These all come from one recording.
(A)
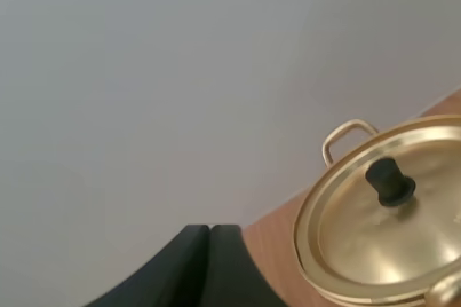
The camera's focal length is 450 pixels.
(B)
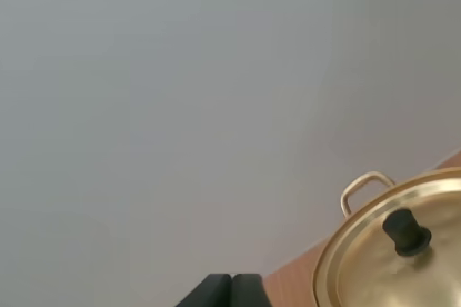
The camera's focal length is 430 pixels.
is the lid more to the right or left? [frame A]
right
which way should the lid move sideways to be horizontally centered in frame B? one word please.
left
